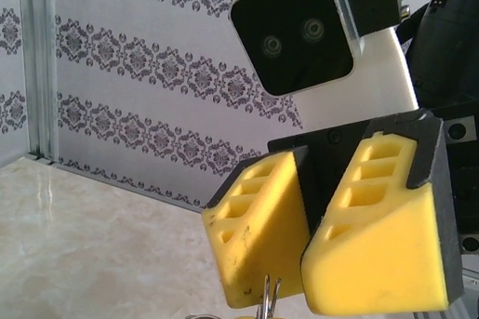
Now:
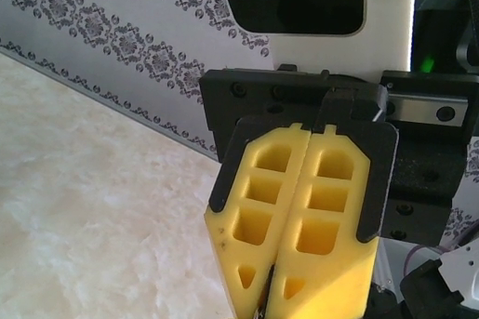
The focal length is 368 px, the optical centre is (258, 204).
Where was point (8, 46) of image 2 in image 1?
[69, 163]
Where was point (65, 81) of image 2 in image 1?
[112, 182]
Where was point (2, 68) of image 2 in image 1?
[57, 179]
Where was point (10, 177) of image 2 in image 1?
[51, 267]
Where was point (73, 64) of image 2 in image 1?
[120, 167]
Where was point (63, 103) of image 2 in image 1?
[106, 199]
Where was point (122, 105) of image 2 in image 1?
[164, 195]
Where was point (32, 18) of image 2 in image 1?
[84, 136]
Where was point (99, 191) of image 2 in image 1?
[132, 271]
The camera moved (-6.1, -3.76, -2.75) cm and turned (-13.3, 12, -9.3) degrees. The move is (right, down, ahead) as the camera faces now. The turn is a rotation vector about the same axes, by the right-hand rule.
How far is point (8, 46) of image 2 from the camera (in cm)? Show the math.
In image 1: (69, 163)
Lens distortion: small
With the camera's turn undone = (69, 163) rotated by (13.3, -12, 9.3) degrees = (-41, 14)
Shift in x = -41 − 8 = -49 px
Pixels from centre = -41 − 258 = -299 px
Depth = (focal length × move right − pixels from centre × move ahead) ÷ shift = (368 × (-6.1) − (-299) × (-2.75)) ÷ (-49) = (-2244.8 − 822.25) ÷ (-49) = -3067.05 ÷ (-49) = 62.6 cm
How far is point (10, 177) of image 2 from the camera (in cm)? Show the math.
In image 1: (51, 267)
Lens distortion: small
With the camera's turn undone = (51, 267) rotated by (13.3, -12, 9.3) degrees = (-67, 138)
Shift in x = -67 − 10 = -77 px
Pixels from centre = -67 − 258 = -325 px
Depth = (focal length × move right − pixels from centre × move ahead) ÷ shift = (368 × (-6.1) − (-325) × (-2.75)) ÷ (-77) = (-2244.8 − 893.75) ÷ (-77) = -3138.55 ÷ (-77) = 40.8 cm
